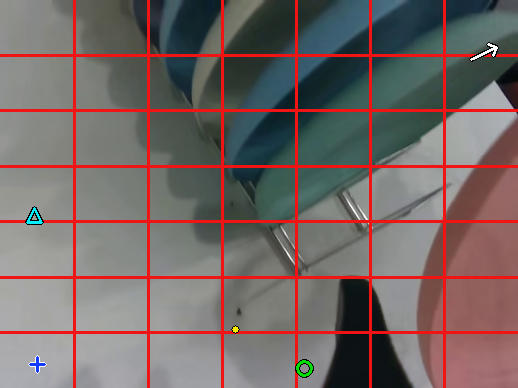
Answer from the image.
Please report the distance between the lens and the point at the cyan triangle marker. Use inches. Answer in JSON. {"estimate_in": 11}
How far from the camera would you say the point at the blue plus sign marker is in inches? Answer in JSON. {"estimate_in": 10}
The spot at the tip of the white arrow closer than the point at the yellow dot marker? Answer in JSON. {"estimate": true}
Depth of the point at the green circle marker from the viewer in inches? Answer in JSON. {"estimate_in": 13}
